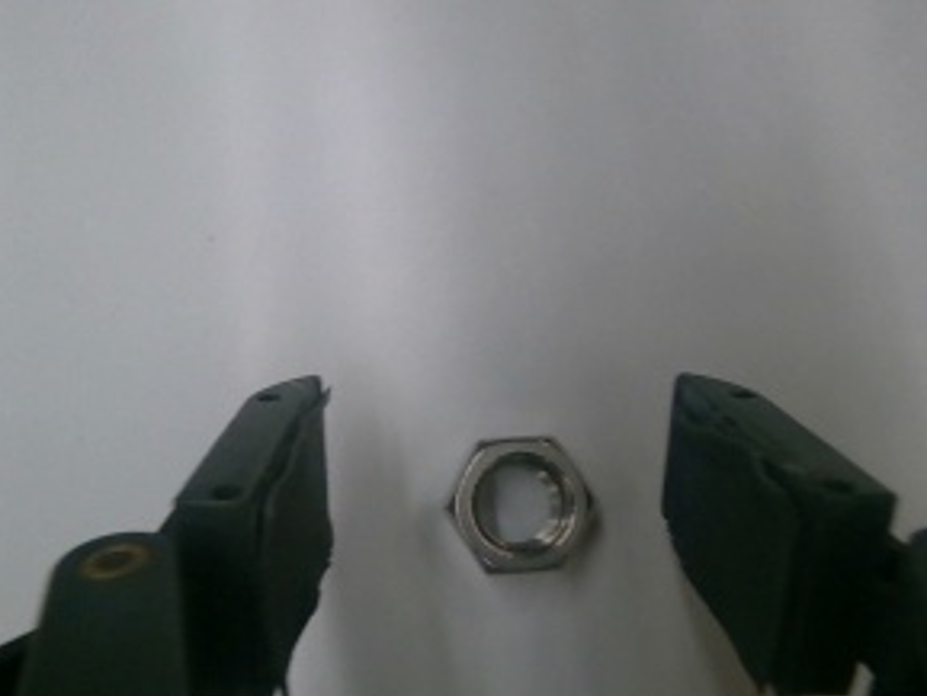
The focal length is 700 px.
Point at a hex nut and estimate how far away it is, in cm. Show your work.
Position in the image: (534, 553)
Endpoints: (478, 445), (561, 562)
Apparent size = sqrt((561 - 478)**2 + (562 - 445)**2) = 143 px
Physical size ~ 2.4 cm
Distance from the camera = focal length * physical size / apparent size = 700 * 2.4 / 143 = 11.7 cm
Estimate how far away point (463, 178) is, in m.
0.128
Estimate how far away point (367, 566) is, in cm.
11.7
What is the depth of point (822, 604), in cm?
6.8
